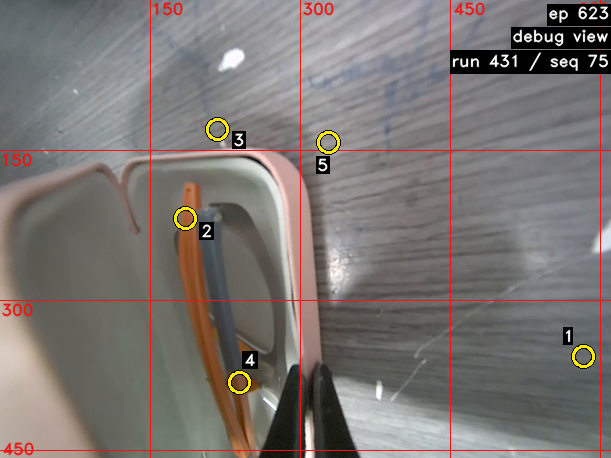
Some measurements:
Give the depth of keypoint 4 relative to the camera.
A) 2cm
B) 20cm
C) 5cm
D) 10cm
D
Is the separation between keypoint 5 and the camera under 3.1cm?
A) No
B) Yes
A
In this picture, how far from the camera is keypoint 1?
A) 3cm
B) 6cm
B
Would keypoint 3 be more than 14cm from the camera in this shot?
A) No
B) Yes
A
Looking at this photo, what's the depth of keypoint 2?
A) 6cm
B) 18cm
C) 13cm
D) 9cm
D
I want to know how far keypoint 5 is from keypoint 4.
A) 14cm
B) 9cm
B
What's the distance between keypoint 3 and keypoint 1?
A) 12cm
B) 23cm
A
